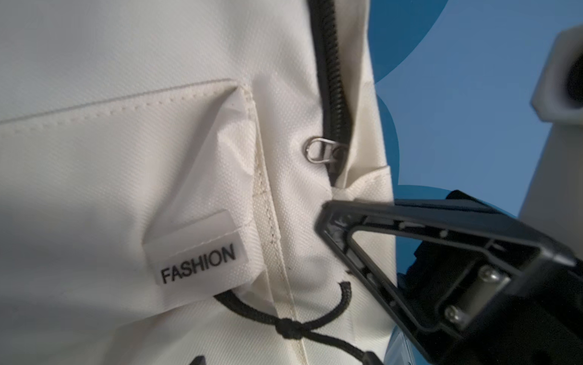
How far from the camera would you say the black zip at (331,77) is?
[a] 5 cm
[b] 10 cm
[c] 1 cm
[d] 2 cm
[b]
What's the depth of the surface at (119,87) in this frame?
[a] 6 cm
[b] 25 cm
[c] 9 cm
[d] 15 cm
[c]
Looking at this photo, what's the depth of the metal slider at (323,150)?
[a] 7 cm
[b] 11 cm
[b]
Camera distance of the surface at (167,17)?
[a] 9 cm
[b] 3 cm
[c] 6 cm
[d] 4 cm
[a]
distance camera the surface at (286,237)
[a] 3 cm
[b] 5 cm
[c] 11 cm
[c]
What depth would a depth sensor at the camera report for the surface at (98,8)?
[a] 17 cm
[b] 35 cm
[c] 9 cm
[c]
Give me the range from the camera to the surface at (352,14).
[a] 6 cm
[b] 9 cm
[b]
